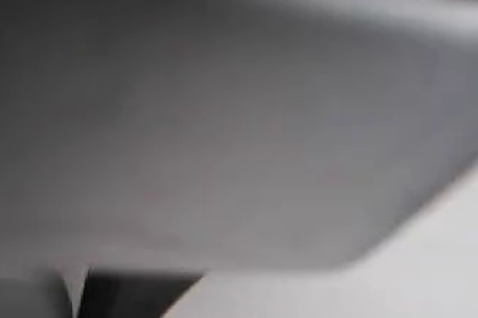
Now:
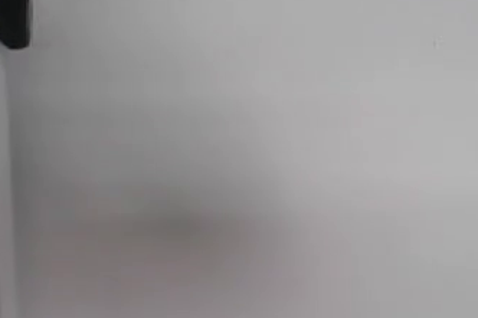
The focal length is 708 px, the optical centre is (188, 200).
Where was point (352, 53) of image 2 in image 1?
out of view
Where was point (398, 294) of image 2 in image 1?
out of view
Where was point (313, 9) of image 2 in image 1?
out of view
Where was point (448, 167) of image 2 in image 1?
out of view
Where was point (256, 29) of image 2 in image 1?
out of view
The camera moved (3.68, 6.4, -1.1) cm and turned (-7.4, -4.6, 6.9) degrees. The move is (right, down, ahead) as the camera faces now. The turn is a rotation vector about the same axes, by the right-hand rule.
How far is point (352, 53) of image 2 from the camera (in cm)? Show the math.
Match in image 1: out of view, so can't triangulate
Estimated depth ≈ 19.9 cm
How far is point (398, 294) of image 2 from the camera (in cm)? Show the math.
Match in image 1: out of view, so can't triangulate
Estimated depth ≈ 18.6 cm
